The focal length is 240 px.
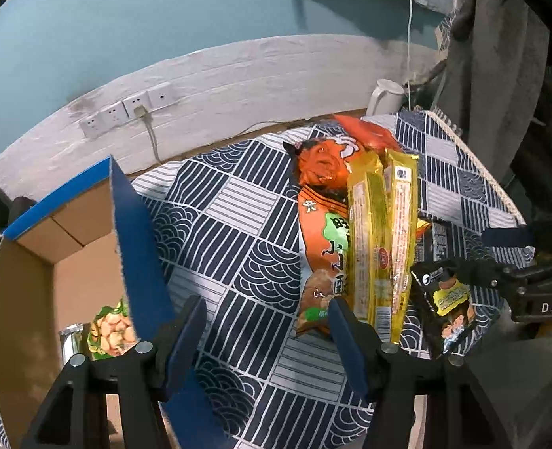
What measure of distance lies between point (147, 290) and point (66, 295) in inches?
8.17

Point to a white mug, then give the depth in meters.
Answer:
(386, 96), 0.789 meters

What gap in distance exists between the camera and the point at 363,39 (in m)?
0.70

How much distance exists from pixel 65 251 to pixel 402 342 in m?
0.47

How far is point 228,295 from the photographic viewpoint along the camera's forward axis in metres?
0.24

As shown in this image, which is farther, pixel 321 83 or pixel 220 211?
pixel 321 83

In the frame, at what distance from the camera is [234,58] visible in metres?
0.64

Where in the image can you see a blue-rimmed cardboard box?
(137,223)

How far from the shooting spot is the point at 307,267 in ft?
0.83

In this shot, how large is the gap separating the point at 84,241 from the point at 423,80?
4.695ft

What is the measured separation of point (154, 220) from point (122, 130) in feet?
1.98

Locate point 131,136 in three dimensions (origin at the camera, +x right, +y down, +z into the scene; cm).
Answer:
(-50.2, -31.4, 70.3)

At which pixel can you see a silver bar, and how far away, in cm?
(68, 338), 18.4 cm

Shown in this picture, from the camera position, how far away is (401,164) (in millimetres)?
238

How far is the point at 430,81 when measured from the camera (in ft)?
2.91

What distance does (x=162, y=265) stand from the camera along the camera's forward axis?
0.27 m

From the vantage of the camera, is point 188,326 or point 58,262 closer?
point 188,326

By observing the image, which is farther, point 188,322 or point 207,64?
point 207,64

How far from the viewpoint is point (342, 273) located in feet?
0.71

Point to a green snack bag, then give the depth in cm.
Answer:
(111, 332), 15.3 cm

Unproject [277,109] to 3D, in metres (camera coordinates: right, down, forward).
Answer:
(0.010, -0.449, 0.880)

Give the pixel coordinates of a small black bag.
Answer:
(451, 306)
